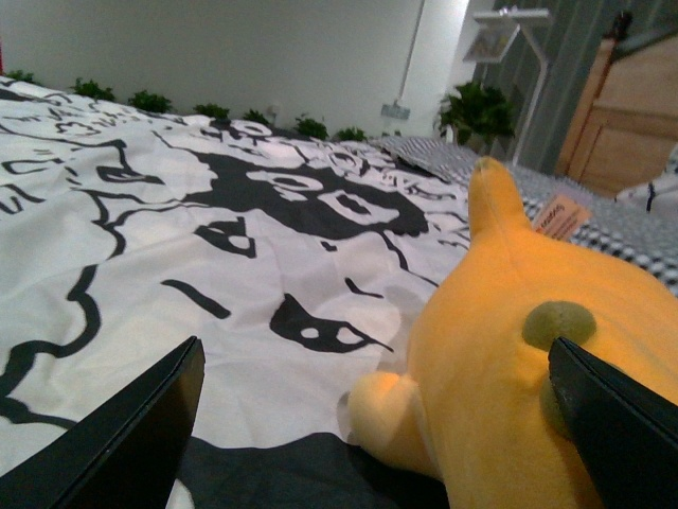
Please report the distance between the lens and the black-and-white patterned bedcover at (159, 244). Answer in cm. Number only. Answer: 34.5
Let me know whether the toy at (530, 361) is farther from the camera than 20 cm. Reply YES or NO. Answer: NO
How far does the stubby limb at (382, 408) lie from the point of view of this shot? Answer in cm. Number only. Answer: 18.3
Tell me which of the spot at (6, 433) and the wooden headboard at (626, 117) is more distant from the lens. Answer: wooden headboard at (626, 117)
How far is the spot at (30, 102) from me, looking through this camera? Answer in cm. Number only. Answer: 88.9
